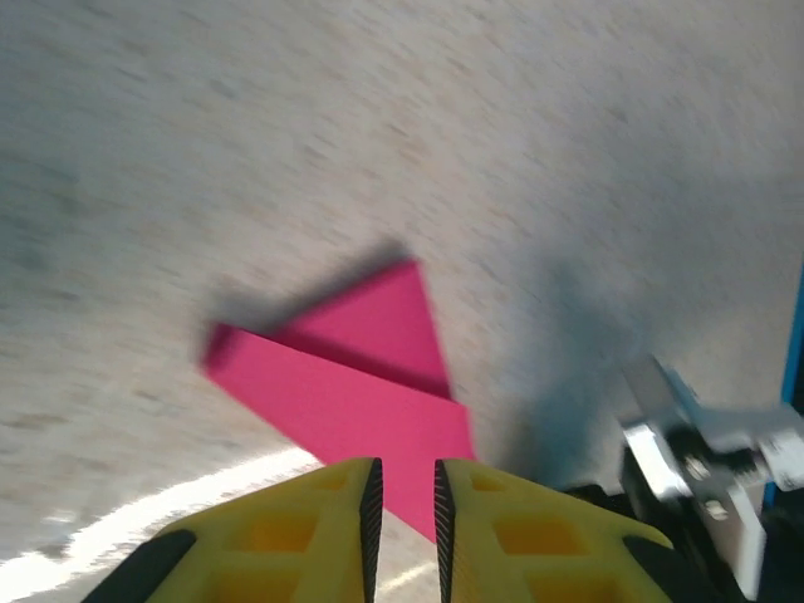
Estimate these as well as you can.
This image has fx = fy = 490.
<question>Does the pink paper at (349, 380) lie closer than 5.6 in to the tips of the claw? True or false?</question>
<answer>True</answer>
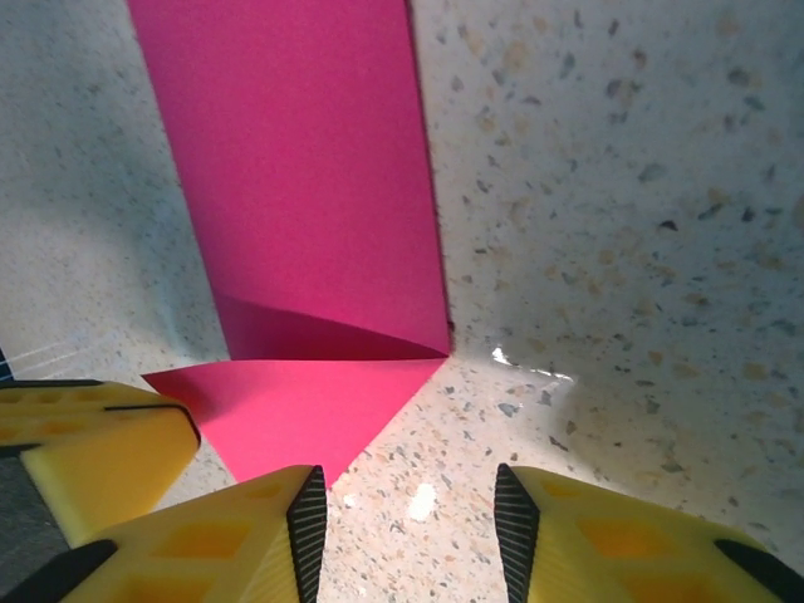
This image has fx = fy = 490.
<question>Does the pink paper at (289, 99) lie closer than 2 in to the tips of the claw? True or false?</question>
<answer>False</answer>
